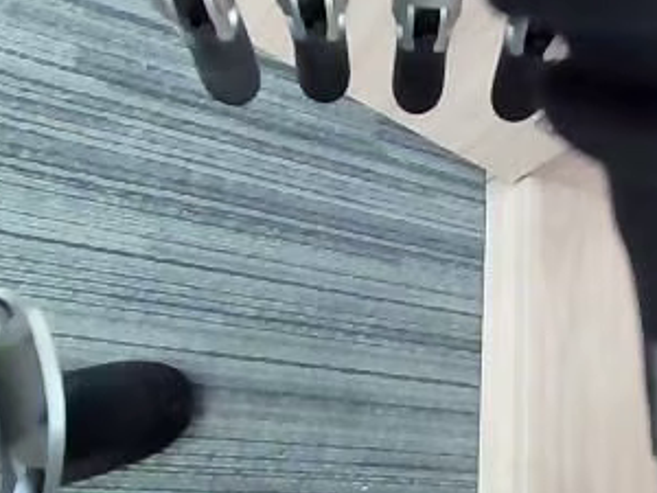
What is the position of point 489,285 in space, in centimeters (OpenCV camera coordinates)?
(14.6, 3.5, 58.6)

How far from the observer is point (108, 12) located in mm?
543

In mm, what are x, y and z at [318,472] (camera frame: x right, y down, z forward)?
(-6, 167, 503)

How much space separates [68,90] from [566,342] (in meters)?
0.431

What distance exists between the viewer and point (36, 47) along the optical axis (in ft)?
1.701

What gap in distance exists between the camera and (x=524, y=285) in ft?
1.787

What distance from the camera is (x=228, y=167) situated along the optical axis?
0.540 m

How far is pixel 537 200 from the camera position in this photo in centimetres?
55.7

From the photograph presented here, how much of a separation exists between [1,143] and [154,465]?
24.5 centimetres

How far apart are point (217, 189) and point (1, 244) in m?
0.148

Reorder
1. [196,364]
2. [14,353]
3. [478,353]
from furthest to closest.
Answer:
[478,353]
[196,364]
[14,353]

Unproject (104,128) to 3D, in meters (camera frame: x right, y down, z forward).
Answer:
(-0.163, -0.088, 0.518)

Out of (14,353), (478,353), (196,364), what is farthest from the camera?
(478,353)

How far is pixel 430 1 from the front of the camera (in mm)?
118

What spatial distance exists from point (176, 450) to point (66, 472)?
2.77 inches

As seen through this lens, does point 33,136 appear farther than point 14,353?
Yes

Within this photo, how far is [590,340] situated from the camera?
537 mm

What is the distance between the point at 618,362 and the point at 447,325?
0.150 m

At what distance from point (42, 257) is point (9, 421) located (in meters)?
0.277

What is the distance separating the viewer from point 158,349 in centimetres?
49.0

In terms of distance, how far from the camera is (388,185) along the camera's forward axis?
58.3 cm

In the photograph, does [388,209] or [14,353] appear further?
[388,209]

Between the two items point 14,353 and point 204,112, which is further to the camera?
point 204,112
